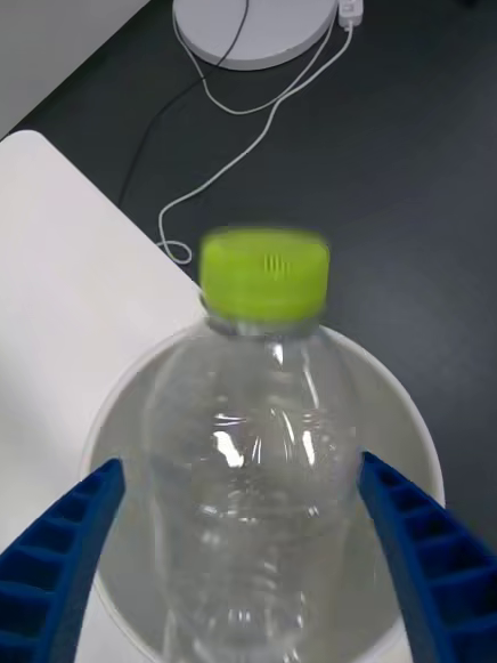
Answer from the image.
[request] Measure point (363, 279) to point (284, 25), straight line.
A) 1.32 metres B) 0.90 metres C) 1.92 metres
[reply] B) 0.90 metres
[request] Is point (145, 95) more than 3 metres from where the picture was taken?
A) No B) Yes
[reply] A) No
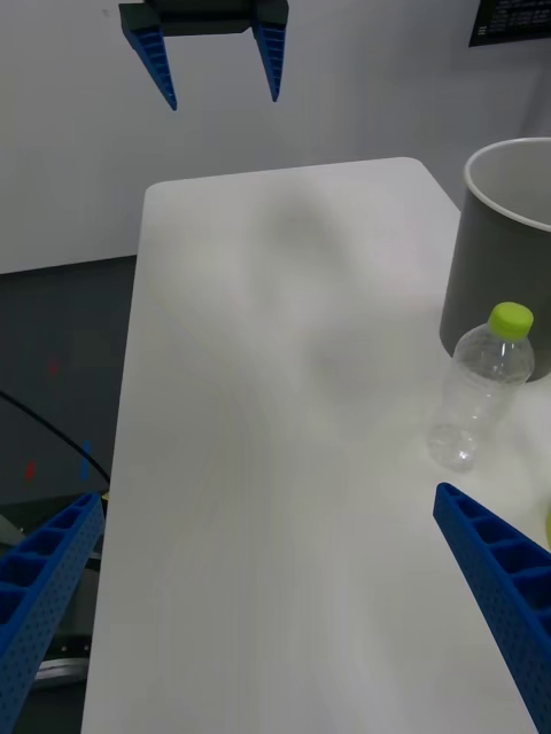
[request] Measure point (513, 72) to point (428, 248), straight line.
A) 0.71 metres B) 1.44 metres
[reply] B) 1.44 metres
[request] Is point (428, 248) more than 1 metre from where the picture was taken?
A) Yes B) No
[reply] B) No
